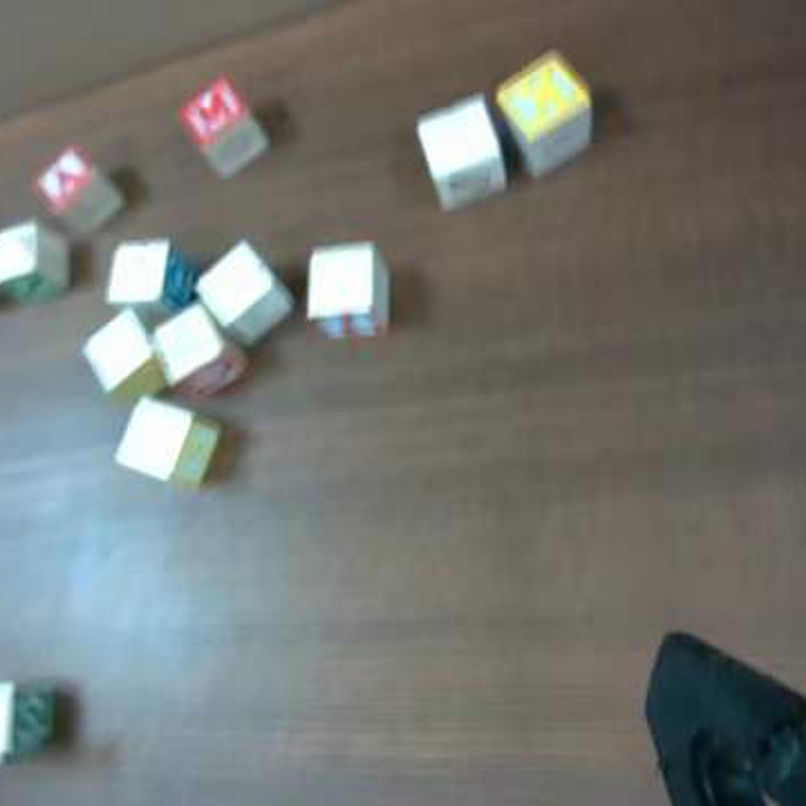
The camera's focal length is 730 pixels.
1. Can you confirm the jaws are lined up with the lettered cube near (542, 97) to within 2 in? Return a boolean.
false
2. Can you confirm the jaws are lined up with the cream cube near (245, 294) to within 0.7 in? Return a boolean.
false
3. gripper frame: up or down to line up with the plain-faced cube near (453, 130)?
up
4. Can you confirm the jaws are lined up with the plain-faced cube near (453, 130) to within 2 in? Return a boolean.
false
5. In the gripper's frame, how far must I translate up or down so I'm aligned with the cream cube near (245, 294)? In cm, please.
2.4 down
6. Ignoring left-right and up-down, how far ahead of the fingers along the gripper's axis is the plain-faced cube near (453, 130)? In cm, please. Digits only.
27.2
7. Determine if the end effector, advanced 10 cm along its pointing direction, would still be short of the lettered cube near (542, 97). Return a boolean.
true
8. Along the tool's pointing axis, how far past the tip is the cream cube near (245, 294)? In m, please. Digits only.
0.256
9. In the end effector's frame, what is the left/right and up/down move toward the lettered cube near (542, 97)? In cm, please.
10.3 to the right / 6.1 up
